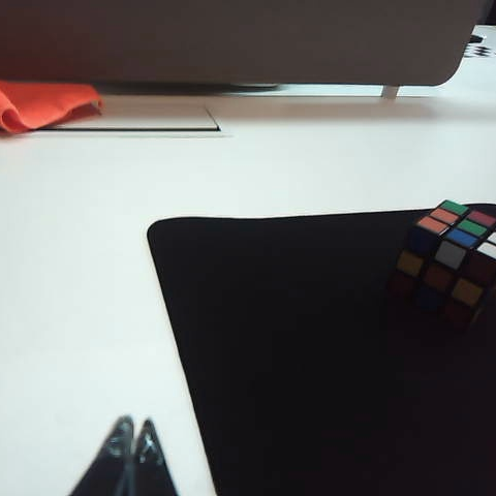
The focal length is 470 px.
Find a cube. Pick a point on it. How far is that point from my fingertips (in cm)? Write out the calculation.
Where the fingertips would meet: pixel (135, 437), depth ≈ 9.5 cm
Cube: pixel (448, 266), depth ≈ 30.7 cm
Forward = object depth - fingertip depth = 30.7 - 9.5 = 21.2 cm
Right of the fingertips ≈ 18.3 cm
Down from the fingertips ≈ -2.7 cm
Total distance = √(forward² + right² + down²) = √(21.2² + 18.3² + (-2.7)²) = 28.1 cm
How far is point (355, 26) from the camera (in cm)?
67.1
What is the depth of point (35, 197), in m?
0.425
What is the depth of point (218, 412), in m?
0.250
